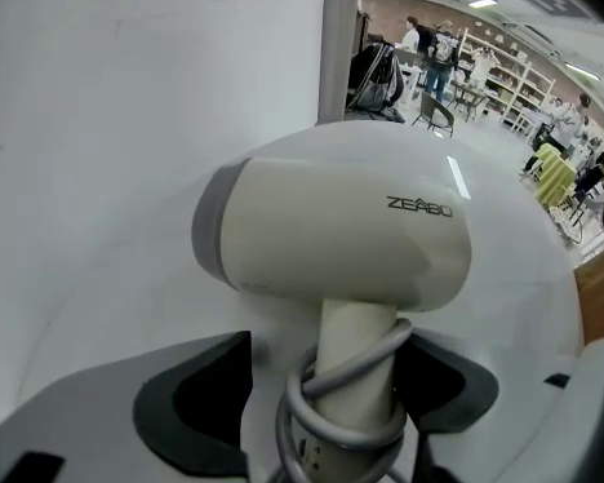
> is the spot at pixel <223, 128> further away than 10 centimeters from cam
yes
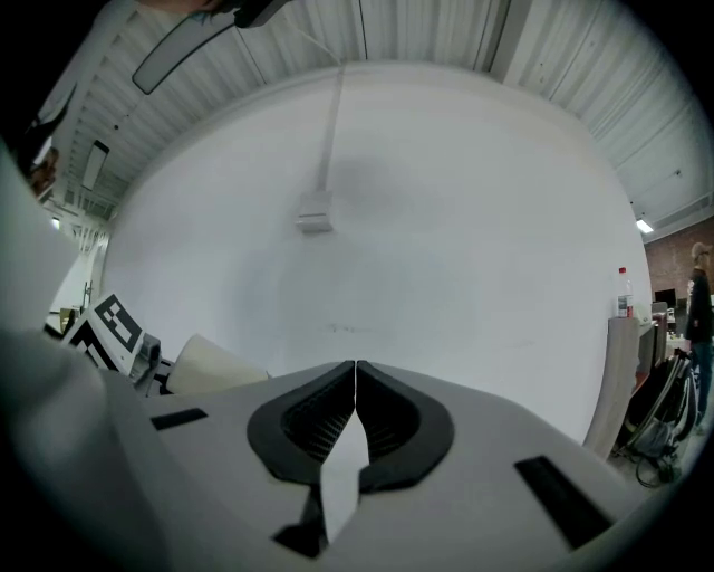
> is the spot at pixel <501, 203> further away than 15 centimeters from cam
yes
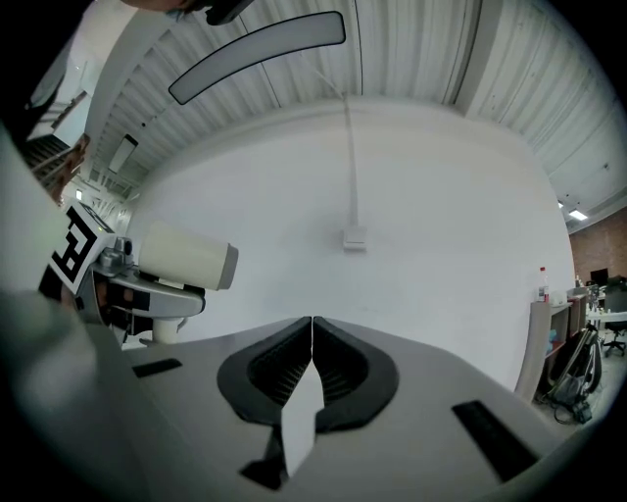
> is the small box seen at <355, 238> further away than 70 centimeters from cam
no
